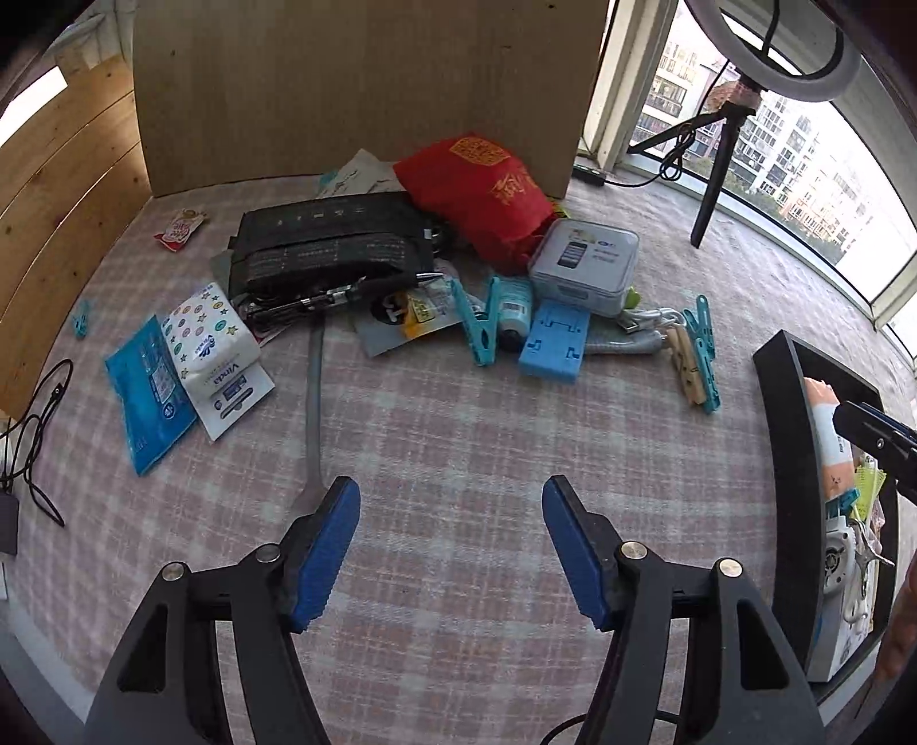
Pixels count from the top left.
camera depth of the black pouch at 333,241: 8.2 inches.
the red pouch at 476,184 distance from viewpoint: 8.2 inches.
3D dist the pen at 344,295 to the blue stand at 553,344: 5.3 inches.
lens-to-pen at 344,295 distance: 8.2 inches.
real distance the grey strip at 314,413 to the white tissue pack at 210,344: 3.0 inches.
